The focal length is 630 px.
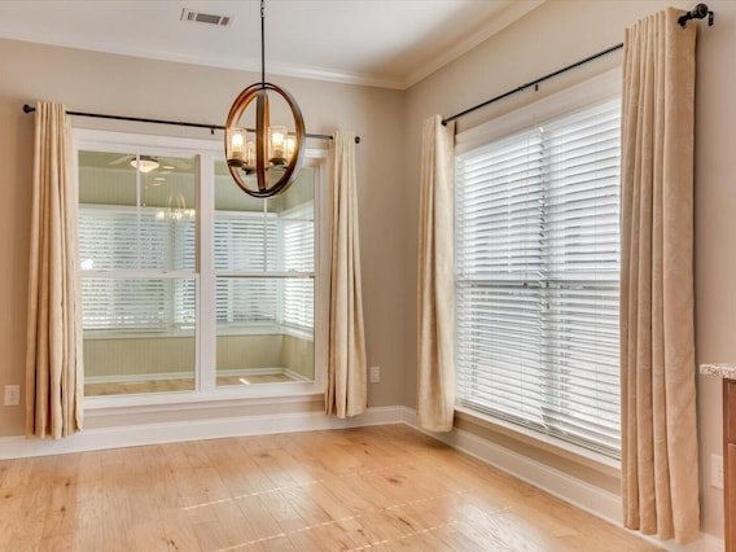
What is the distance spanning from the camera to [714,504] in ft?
7.88

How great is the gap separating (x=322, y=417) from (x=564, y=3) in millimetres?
3128

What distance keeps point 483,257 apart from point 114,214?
2466 mm

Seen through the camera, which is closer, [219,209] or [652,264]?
[652,264]

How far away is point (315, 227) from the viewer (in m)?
4.75

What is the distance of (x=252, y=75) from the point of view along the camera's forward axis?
4.48 metres

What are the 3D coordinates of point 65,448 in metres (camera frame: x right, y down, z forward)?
(-1.92, 1.10, 3.93)

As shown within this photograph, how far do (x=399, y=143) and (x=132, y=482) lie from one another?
10.0 ft

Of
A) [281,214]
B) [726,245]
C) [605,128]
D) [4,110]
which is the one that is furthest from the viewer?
[281,214]

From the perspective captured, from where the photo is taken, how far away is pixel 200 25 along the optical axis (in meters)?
3.82

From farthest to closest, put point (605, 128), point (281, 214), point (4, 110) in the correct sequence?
point (281, 214)
point (4, 110)
point (605, 128)

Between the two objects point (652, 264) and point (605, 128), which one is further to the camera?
point (605, 128)

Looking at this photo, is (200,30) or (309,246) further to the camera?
(309,246)

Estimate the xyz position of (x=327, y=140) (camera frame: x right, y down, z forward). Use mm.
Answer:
(-304, -1006, 4662)

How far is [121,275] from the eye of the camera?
13.8ft

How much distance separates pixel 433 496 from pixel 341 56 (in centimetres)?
295

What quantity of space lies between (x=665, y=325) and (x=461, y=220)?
1832 mm

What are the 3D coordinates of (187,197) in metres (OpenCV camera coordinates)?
(-1.28, -0.55, 4.41)

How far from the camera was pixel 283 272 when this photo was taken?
15.3 ft

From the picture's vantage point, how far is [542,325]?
3.37m

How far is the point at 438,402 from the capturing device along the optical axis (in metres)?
4.10

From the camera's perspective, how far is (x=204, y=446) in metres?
4.14

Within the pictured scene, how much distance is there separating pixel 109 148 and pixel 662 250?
3.44 metres
